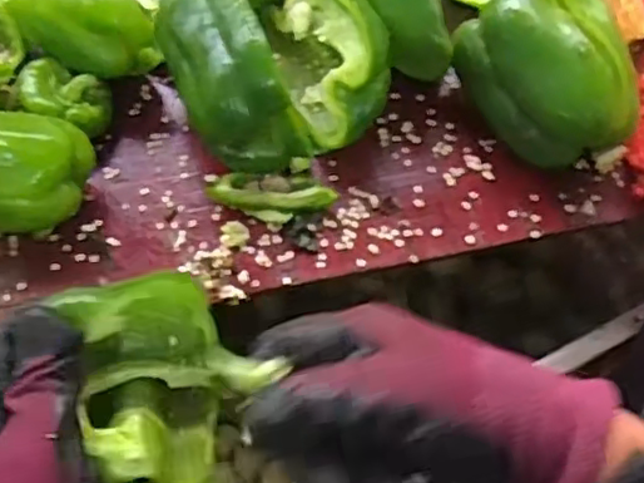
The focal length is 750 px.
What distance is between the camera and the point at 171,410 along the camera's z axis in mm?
350

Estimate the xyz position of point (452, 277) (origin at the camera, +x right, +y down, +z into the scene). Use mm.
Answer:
(130, 36, 753)

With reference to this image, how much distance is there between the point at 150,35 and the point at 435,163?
20.3 centimetres

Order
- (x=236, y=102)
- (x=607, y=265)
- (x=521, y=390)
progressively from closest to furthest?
1. (x=521, y=390)
2. (x=236, y=102)
3. (x=607, y=265)

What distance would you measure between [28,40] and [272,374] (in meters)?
0.33

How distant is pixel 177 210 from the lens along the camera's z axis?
488 mm

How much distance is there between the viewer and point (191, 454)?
33.7 cm

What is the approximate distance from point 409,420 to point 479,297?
0.48 meters

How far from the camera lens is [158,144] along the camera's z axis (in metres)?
0.51

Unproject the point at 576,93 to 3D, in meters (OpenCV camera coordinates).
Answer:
(0.149, -0.086, 0.449)

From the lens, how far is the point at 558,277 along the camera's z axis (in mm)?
721

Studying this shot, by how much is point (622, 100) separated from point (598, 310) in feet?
0.99

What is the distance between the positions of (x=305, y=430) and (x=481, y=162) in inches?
10.54

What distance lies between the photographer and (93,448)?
303 millimetres

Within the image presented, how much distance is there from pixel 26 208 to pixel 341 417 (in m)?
0.26

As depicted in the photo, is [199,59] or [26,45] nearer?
[199,59]

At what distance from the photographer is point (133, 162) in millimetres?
505

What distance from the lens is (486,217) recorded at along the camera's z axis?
1.594 feet

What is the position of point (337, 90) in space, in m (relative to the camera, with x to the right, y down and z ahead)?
(0.010, -0.094, 0.474)

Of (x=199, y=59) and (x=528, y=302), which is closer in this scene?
(x=199, y=59)

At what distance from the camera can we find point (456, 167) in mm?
501

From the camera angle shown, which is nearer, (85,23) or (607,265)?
(85,23)

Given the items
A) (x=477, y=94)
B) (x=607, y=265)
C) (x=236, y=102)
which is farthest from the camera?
(x=607, y=265)
